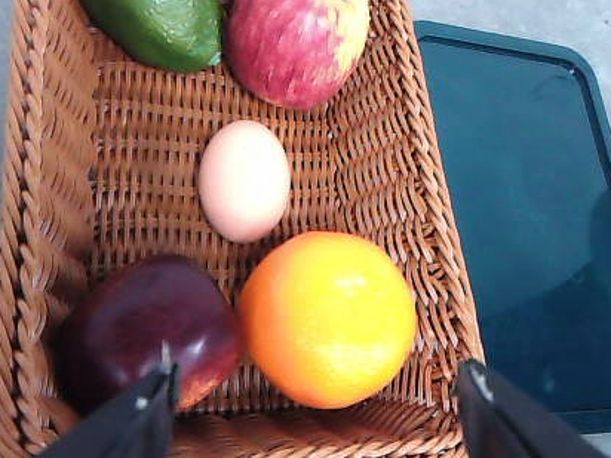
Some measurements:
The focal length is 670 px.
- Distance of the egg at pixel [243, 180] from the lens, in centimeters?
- Estimated at 30.9 centimeters.
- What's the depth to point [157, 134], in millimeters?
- About 346 millimeters from the camera.
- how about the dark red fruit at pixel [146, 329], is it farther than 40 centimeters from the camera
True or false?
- False
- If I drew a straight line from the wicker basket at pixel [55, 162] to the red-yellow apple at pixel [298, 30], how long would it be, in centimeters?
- Around 12.6 centimeters.
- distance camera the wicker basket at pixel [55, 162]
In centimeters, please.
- I'd estimate 28.0 centimeters.
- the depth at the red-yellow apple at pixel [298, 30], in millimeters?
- The depth is 319 millimeters.
